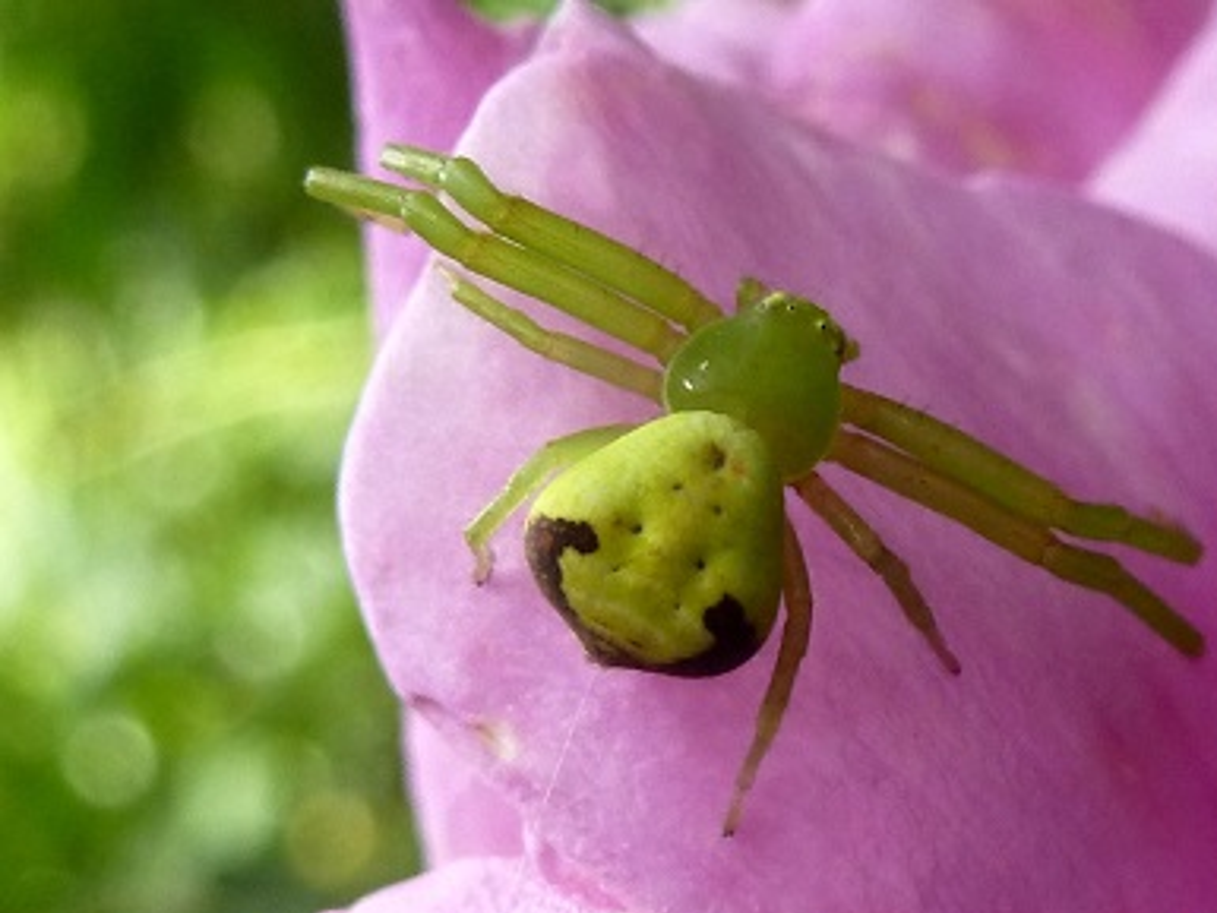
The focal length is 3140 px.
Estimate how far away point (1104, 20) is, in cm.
6.3
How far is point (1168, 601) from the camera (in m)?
0.048
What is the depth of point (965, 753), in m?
0.044
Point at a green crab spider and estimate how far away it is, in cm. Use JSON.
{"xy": [719, 450], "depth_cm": 5.1}
